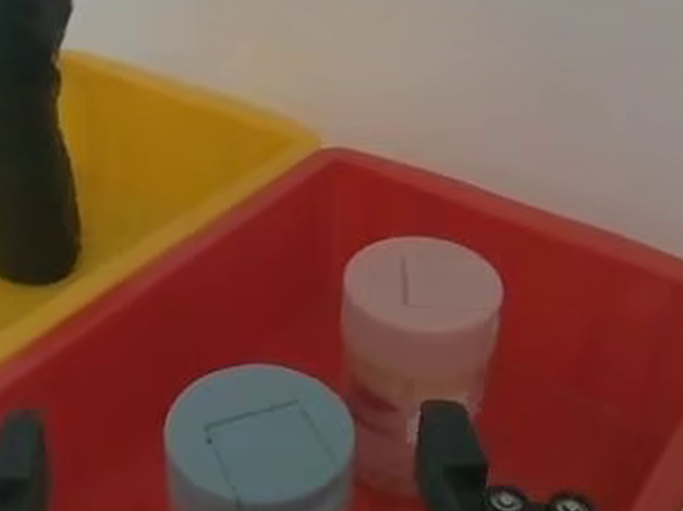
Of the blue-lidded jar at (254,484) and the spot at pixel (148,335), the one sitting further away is the spot at pixel (148,335).
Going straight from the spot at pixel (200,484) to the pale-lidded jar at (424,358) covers 9.0 cm.
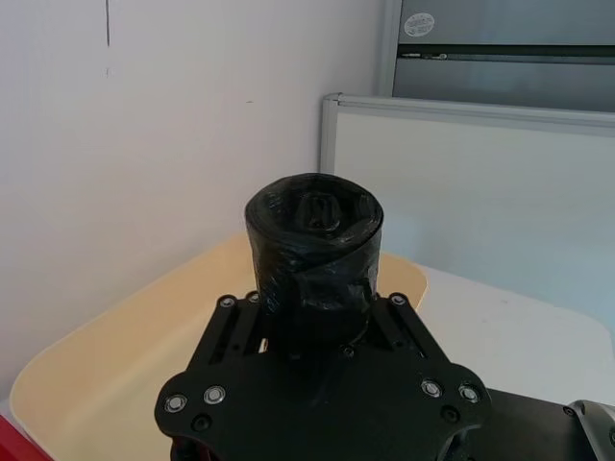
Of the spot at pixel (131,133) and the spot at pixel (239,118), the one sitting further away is the spot at pixel (239,118).
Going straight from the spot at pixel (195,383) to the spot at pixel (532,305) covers 65.4 cm.
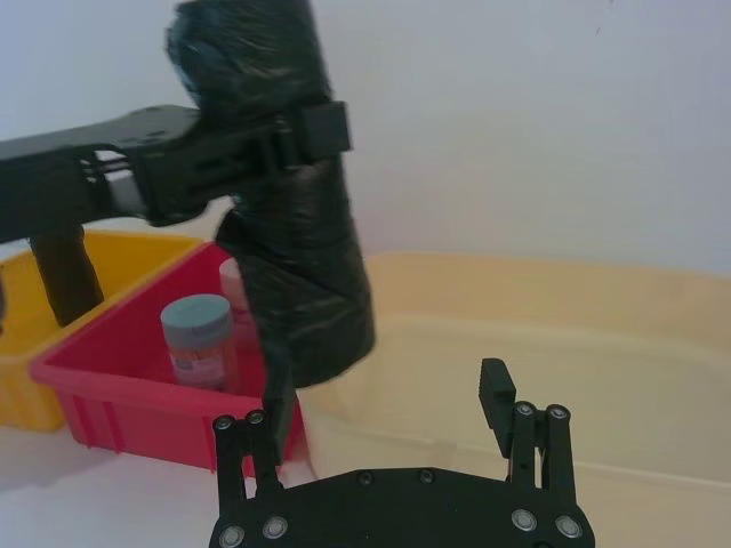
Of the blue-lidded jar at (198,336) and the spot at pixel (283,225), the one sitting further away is the blue-lidded jar at (198,336).
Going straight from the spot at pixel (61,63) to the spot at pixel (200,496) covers 52.1 cm.
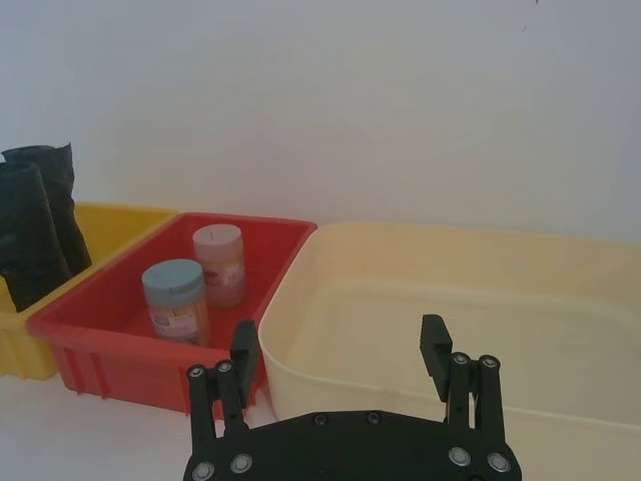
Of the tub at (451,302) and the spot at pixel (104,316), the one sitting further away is the tub at (451,302).
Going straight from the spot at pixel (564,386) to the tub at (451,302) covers 12.9 cm.
